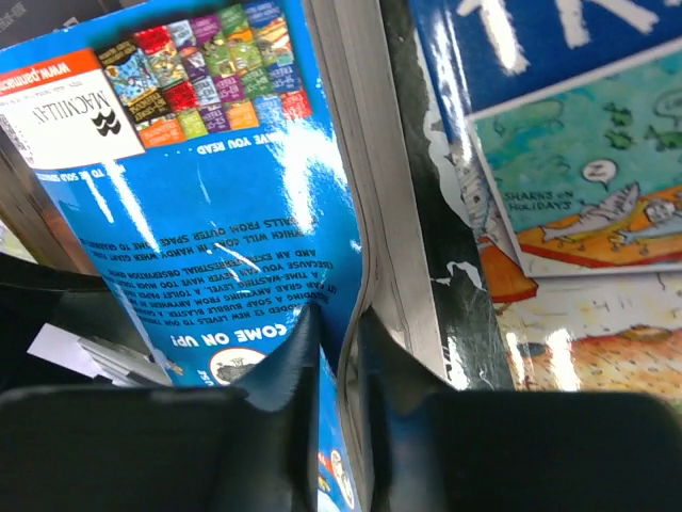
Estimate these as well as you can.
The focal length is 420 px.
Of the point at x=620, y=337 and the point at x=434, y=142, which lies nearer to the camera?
the point at x=620, y=337
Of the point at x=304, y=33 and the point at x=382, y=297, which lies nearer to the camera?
the point at x=304, y=33
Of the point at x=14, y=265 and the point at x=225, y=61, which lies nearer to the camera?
the point at x=225, y=61
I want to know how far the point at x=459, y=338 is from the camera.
around 154 mm
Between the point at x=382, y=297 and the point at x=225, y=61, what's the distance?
around 84 mm
